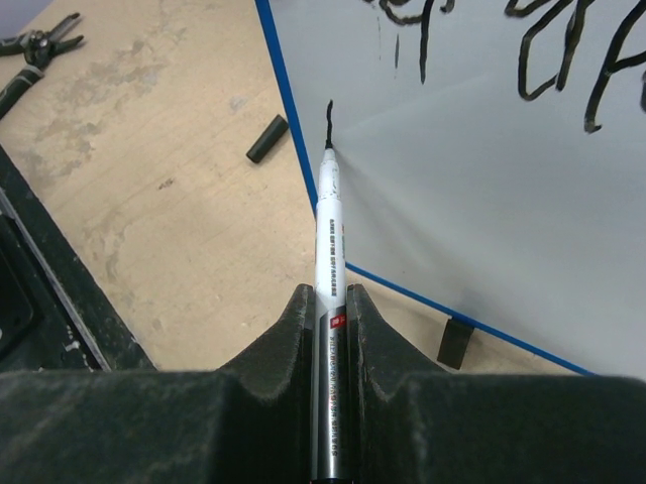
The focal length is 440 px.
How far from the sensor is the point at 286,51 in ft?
0.52

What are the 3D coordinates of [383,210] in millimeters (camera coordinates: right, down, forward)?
(27, -14, 197)

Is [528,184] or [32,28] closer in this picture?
[528,184]

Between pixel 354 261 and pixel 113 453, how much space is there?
220 mm

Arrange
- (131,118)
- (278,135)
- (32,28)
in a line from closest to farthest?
(278,135) < (131,118) < (32,28)

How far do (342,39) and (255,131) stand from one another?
218mm

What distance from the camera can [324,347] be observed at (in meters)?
0.12

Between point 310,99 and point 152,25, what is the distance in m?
0.36

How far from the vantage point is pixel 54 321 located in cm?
33.6

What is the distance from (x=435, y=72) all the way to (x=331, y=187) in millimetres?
56

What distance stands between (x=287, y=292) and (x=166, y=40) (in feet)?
0.97

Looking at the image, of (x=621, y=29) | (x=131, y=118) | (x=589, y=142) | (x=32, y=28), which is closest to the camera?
(x=621, y=29)

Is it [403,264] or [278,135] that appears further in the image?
[278,135]

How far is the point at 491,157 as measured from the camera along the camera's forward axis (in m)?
0.14

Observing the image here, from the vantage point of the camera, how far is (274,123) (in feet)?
1.09

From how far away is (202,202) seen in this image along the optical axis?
1.110 ft

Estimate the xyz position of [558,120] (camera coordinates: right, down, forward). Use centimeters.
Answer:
(6.5, -3.4, 11.9)

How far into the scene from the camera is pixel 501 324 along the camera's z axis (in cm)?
21.3

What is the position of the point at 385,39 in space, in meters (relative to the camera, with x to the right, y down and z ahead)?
(0.019, -0.061, 0.131)

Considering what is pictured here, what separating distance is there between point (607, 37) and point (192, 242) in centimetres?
28.5

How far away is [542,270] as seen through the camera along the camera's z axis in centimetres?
16.7

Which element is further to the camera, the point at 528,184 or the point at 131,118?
the point at 131,118

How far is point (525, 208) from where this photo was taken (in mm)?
149
